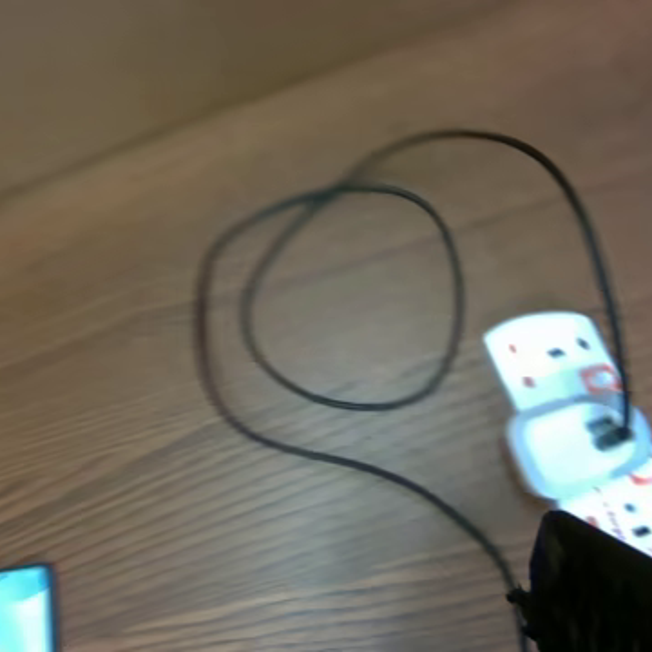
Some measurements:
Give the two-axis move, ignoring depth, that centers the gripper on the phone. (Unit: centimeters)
left 17.7, down 29.3
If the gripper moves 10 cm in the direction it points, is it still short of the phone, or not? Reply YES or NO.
YES
